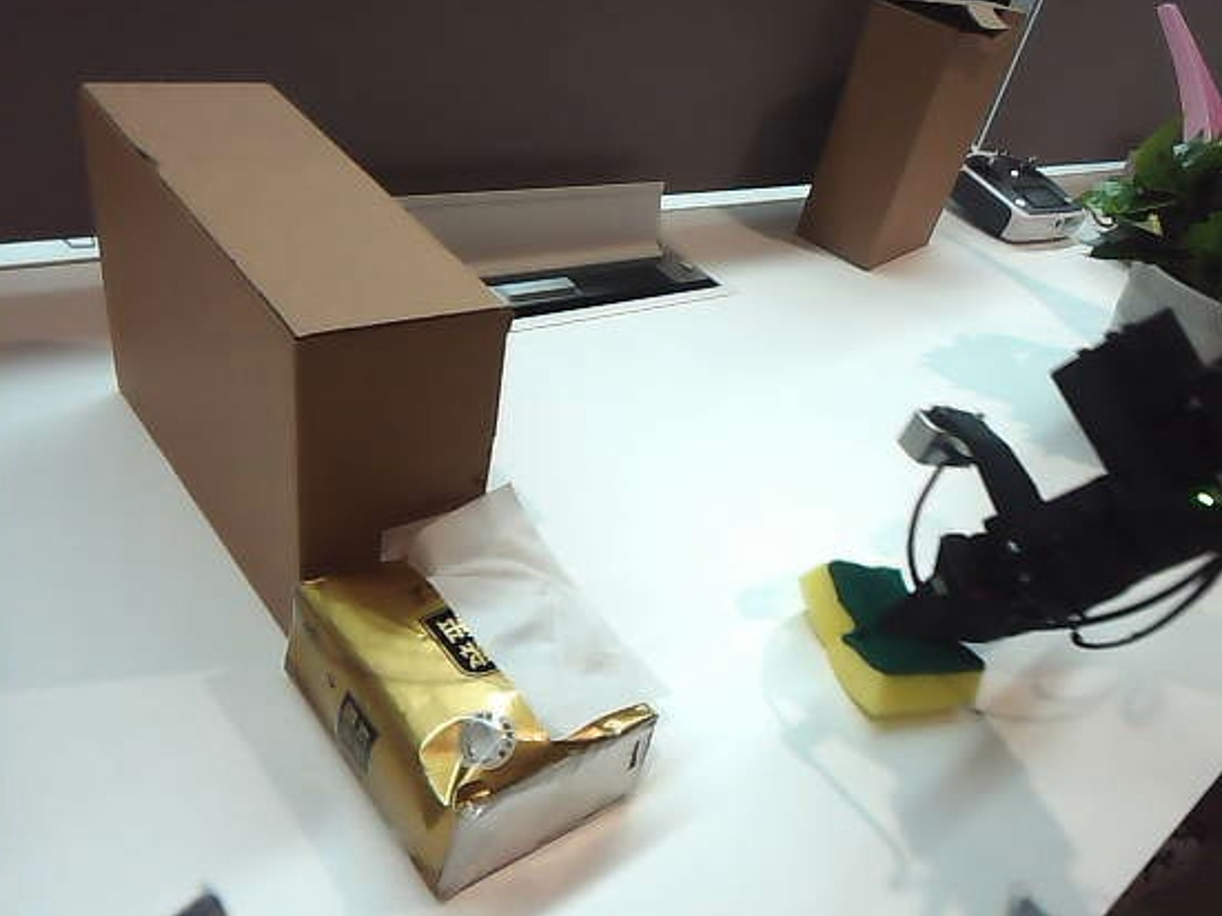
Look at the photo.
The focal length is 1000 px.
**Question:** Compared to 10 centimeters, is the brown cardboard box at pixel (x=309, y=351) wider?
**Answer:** yes

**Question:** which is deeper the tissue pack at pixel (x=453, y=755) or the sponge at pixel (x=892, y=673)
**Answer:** the sponge

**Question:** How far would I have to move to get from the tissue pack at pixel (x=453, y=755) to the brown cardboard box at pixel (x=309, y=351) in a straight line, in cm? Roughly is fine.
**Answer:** 16 centimeters

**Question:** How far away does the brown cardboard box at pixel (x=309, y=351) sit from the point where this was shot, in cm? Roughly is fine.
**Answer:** 37 centimeters

